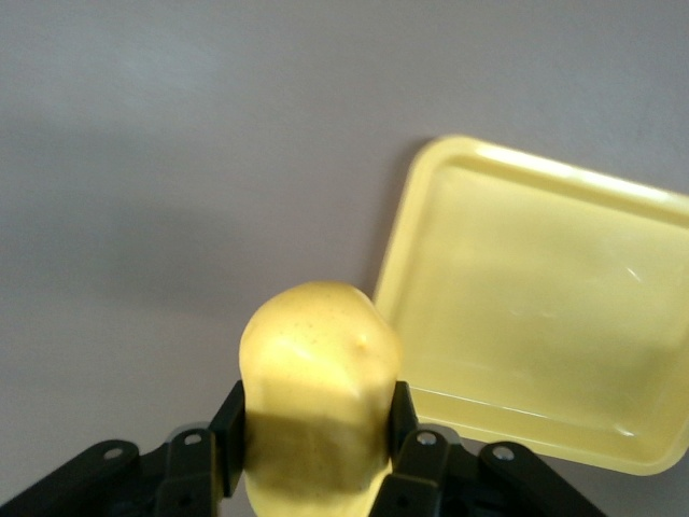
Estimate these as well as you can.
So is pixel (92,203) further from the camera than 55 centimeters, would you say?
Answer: no
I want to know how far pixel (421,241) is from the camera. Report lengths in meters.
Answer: 0.368 meters
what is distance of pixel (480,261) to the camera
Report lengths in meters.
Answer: 0.371 meters
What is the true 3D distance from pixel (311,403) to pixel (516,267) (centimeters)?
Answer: 29.8 centimeters
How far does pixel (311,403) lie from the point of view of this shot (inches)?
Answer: 4.9 inches
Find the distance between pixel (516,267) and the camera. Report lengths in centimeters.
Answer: 37.2 centimeters
